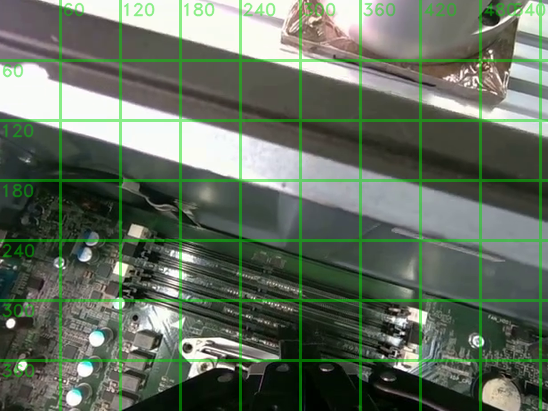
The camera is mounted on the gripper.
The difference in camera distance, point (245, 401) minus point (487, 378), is -7.7 centimeters.
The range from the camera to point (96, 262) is 19.6 centimeters.
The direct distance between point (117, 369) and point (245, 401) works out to 11.3 centimeters.
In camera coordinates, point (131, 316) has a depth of 19.0 centimeters.
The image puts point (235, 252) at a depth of 19.7 centimeters.
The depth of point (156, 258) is 19.3 centimeters.
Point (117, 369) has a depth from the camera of 18.3 centimeters.
